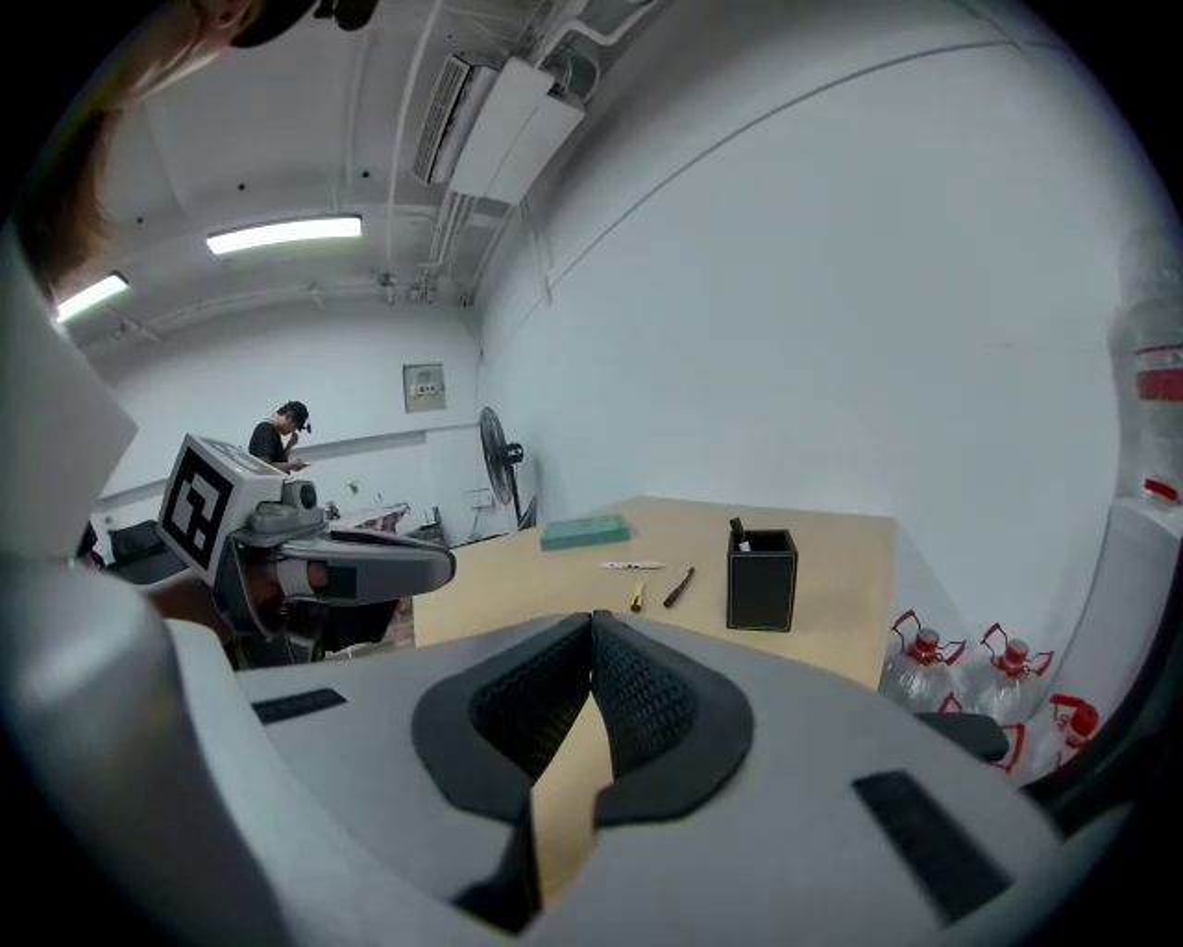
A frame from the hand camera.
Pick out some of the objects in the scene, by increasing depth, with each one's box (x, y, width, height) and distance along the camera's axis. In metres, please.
black pen holder: [726, 529, 73, 104], 0.307 m
teal box: [540, 514, 90, 37], 0.767 m
black electric fan: [481, 407, 42, 115], 1.929 m

